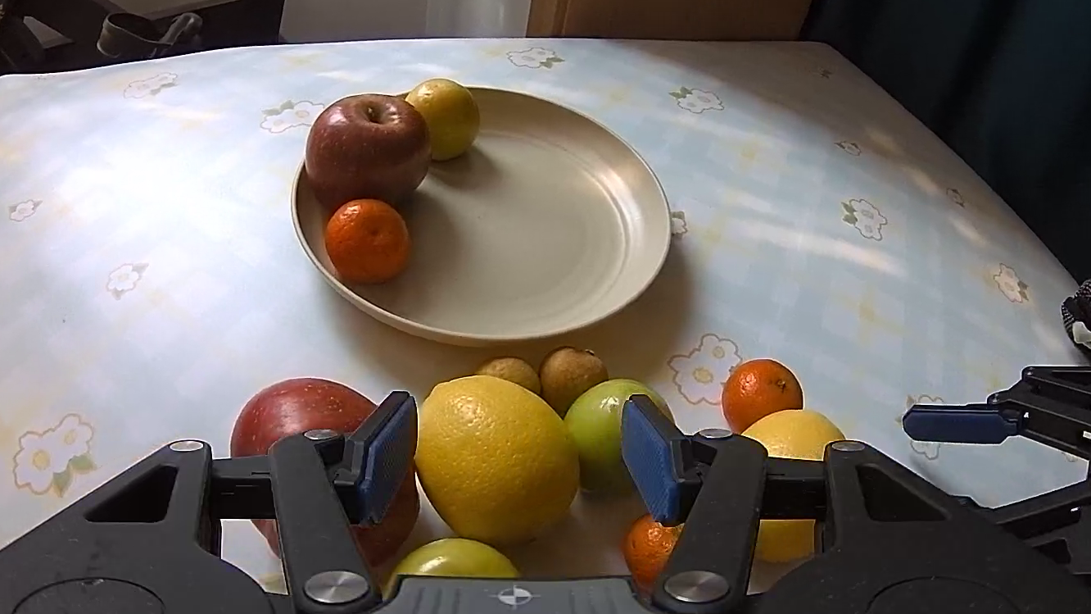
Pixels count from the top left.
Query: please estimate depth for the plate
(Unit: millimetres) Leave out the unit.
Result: 326
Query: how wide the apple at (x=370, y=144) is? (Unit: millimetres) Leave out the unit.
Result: 63
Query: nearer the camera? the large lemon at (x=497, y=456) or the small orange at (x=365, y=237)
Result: large lemon
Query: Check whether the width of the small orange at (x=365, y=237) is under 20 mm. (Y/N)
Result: N.
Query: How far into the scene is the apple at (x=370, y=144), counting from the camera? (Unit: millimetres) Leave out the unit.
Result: 278
